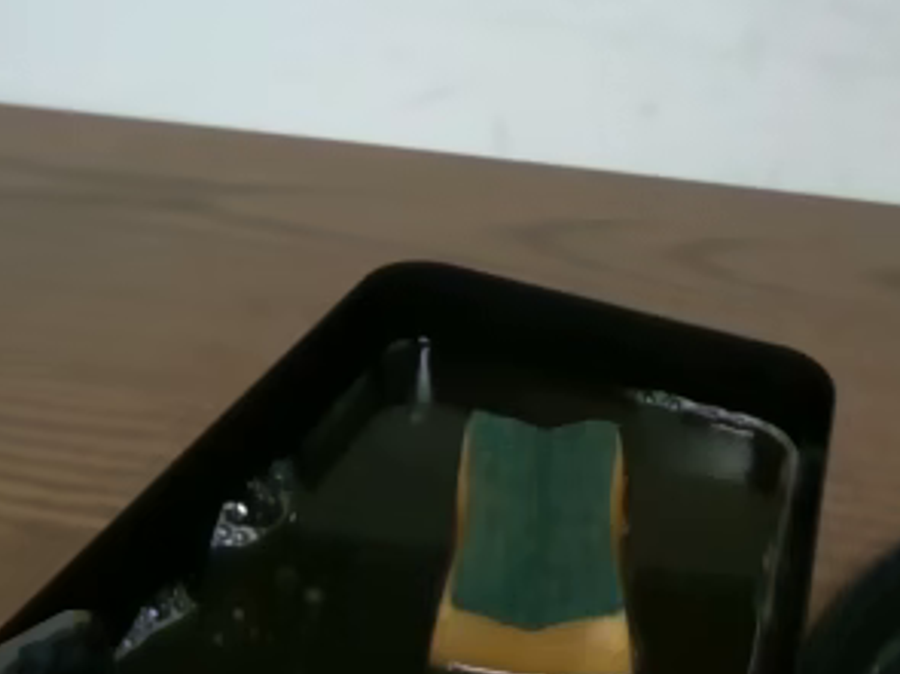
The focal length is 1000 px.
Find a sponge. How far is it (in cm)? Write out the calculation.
Position in the image: (532, 623)
Opposite edges: (454, 541), (619, 554)
Span in pixels = √((619 - 454)² + (554 - 541)²) = 166 px
Physical span ≈ 4.8 cm
Distance from the camera = focal length · physical span / span in pixels = 1000 · 4.8 / 166 = 28.9 cm
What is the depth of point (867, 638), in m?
0.30
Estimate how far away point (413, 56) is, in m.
0.58
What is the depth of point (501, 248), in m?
0.51
